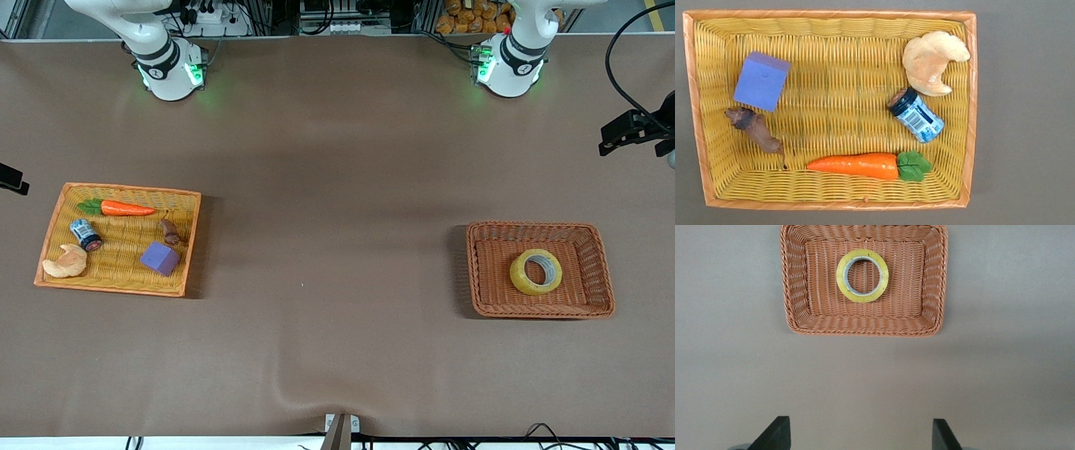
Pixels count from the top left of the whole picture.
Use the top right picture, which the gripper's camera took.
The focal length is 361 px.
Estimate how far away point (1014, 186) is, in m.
0.596
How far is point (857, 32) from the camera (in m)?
0.523
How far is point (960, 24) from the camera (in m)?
0.489
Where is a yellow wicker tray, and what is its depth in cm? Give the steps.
Location: (969, 110)
Edge pixels: (692, 109), (977, 111)
Apparent span = √((977 − 692)² + (111 − 109)²) = 285 px
Physical span ≈ 39.8 cm
Distance = focal length × physical span ÷ apparent span = 361 × 39.8 ÷ 285 = 50.4 cm
